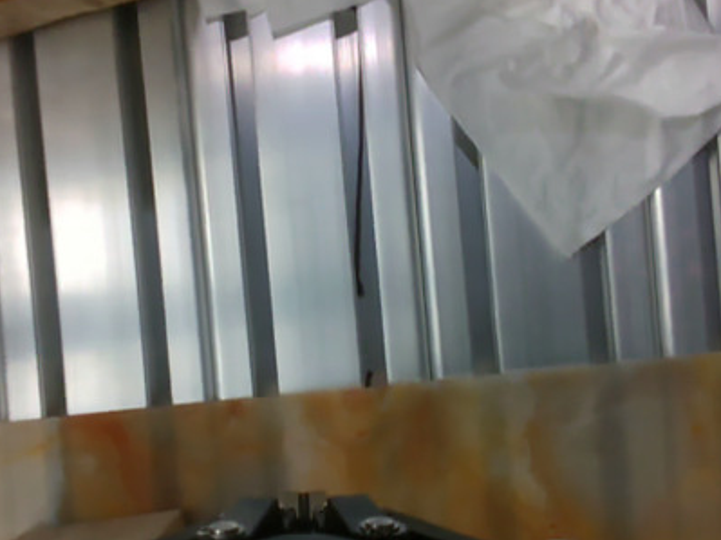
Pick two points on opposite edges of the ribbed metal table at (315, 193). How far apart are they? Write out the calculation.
Physical size ≈ 12.8 cm
Opposite edges: (300, 32), (335, 386)
Size in the image = √((335 - 300)² + (386 - 32)²) = 356 px
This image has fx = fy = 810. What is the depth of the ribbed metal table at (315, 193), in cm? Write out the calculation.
Distance = focal length · physical size / size in the image = 810 · 12.8 / 356 = 29.1 cm
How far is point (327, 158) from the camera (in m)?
0.294
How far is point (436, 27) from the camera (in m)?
0.284
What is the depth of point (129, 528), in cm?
28.7
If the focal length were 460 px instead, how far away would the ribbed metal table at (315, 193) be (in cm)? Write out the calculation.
Distance = focal length · physical size / size in the image = 460 · 12.8 / 356 = 16.5 cm
